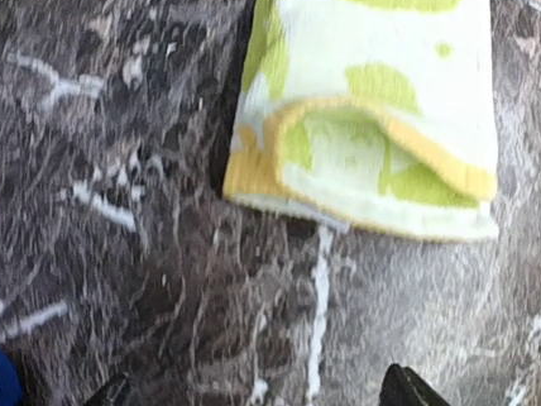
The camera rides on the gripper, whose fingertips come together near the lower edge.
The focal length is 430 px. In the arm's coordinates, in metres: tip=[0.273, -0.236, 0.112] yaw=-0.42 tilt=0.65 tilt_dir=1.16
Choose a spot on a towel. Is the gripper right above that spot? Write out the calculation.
Towel: at (363, 128)
Going straight down, the gripper lands at: (264, 333)
Gap right in the image ≈ 0.044 m
Gap up in the image ≈ 0.088 m
Image right, in the arm's axes = (cos(yaw), sin(yaw)) = (cos(-0.42), sin(-0.42)) = (0.913, -0.408)
Image up, in the arm's axes = (-sin(yaw), cos(yaw)) = (0.408, 0.913)
Move = gap right · image right + gap up · image up = 0.044 · (0.913, -0.408) + 0.088 · (0.408, 0.913) = (0.076, 0.062) m
Target = tip + move = (0.273, -0.236) + (0.076, 0.062) = (0.349, -0.174) m
Length of the move = √(0.076² + 0.062²) = 0.098 m
Lined up (within 0.02 m)? 0.098 ≥ 0.02, so no
